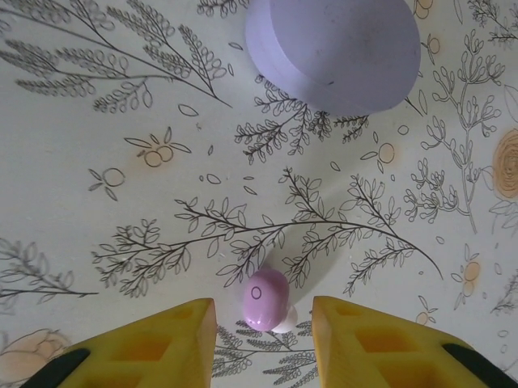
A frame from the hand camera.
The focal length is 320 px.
(1) How deep is the lilac earbud at (269, 311) relative to the fingertips, in the gripper's pointing direction? Roughly is fine.
Solution: 1 centimeter
